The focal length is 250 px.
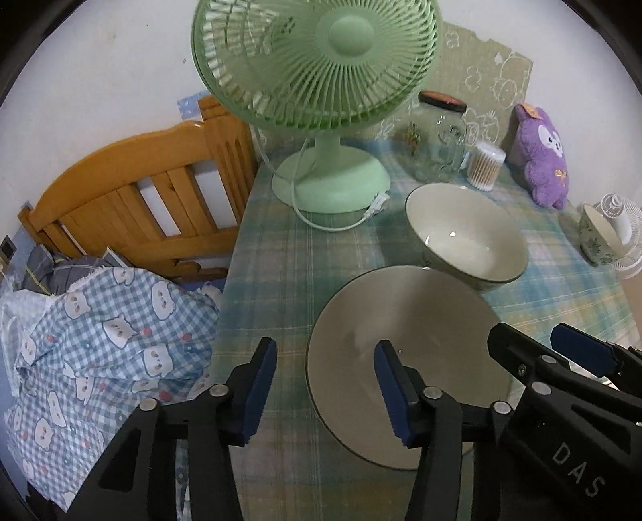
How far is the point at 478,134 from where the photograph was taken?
36.8 cm

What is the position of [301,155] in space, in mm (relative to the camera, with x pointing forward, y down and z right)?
(334, -185, -33)

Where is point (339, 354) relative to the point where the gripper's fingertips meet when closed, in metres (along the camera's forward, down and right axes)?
(0.009, 0.009, 0.009)

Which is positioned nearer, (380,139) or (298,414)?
(298,414)

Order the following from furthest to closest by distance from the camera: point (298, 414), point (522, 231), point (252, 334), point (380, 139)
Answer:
1. point (380, 139)
2. point (522, 231)
3. point (252, 334)
4. point (298, 414)

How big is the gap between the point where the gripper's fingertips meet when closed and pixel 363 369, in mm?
40

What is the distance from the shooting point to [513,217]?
299 mm

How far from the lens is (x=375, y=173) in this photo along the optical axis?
32.5 centimetres

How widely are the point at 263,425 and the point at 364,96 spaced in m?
0.275

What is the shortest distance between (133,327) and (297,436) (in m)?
0.535

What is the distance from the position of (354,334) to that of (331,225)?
16.9 cm

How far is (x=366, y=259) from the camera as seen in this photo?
255 mm

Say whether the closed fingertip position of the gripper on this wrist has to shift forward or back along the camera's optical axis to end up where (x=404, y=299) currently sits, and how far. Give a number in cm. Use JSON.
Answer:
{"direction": "forward", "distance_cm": 2.9}

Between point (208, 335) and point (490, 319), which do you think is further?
point (208, 335)

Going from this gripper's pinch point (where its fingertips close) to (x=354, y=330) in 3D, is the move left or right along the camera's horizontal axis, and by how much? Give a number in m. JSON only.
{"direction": "right", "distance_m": 0.020}

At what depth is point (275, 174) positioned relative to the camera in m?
0.338

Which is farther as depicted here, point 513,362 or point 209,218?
point 209,218

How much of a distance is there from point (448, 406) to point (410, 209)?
0.175 m

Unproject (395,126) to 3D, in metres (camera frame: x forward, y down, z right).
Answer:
(0.380, -0.285, 0.134)

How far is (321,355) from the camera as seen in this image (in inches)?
5.12

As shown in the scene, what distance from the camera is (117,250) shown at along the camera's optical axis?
545 millimetres

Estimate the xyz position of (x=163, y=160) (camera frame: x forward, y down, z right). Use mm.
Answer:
(363, -232, -311)

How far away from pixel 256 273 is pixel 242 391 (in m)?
0.187

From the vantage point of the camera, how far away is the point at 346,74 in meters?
0.136

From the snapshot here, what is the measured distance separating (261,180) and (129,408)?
48.2 cm

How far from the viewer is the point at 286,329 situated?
0.213 meters

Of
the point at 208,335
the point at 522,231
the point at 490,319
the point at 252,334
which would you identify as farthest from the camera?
the point at 208,335
